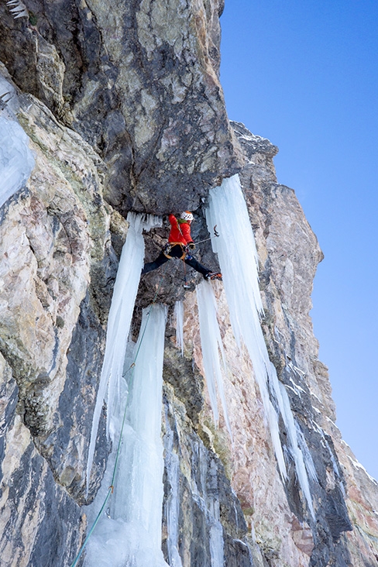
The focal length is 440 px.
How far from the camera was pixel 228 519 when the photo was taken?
6.79 metres

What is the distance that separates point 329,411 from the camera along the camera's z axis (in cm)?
1501

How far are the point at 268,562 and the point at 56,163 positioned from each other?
7.28 metres

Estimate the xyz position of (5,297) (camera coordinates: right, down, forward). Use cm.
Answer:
(-132, 10, 310)

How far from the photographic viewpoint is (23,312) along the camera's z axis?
10.6ft

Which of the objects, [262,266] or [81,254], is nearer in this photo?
[81,254]

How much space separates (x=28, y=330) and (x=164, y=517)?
10.9ft

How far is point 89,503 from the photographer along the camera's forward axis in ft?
13.6

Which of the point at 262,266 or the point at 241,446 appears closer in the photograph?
the point at 241,446

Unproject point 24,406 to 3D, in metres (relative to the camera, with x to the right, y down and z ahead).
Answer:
(-1.26, 0.94, 3.29)

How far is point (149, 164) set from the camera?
583 cm

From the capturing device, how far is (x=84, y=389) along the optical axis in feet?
13.7

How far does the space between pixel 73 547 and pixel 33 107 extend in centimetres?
416

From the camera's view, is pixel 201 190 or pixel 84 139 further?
pixel 201 190

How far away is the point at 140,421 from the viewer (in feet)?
17.6

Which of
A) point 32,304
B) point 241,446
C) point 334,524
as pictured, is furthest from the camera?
point 334,524

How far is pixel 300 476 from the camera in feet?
29.9

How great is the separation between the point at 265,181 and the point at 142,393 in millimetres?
7141

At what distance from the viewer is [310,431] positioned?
10250mm

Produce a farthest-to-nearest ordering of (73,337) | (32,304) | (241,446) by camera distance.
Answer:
(241,446) > (73,337) > (32,304)

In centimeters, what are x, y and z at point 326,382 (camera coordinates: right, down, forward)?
(500, 359, 1591)

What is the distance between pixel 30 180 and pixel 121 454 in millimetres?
3138

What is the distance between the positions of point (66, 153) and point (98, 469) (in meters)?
3.28
